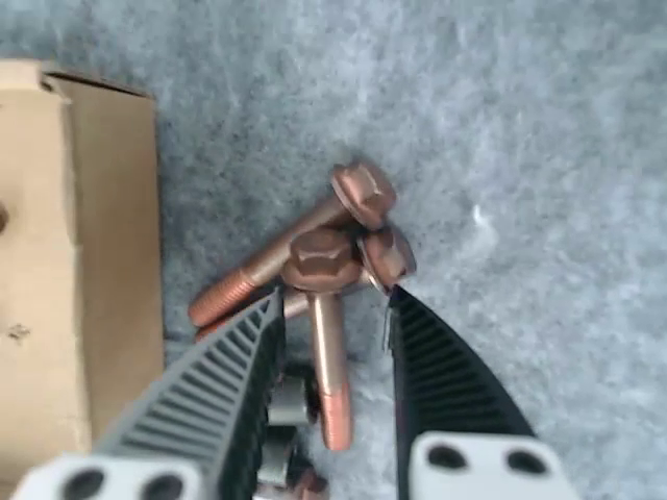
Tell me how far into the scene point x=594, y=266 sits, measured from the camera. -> Measured from the camera, point x=594, y=266 is 13.0 centimeters away.
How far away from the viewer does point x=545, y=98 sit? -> The distance from the camera to point x=545, y=98 is 12.1 centimeters.
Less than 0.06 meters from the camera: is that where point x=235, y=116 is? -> No.
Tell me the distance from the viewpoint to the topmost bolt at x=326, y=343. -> Looking through the camera, the topmost bolt at x=326, y=343 is about 13.5 centimeters away.
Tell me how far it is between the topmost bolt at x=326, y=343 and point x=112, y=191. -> The Euclidean distance from the topmost bolt at x=326, y=343 to point x=112, y=191 measures 7.1 centimeters.
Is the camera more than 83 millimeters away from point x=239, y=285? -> Yes.
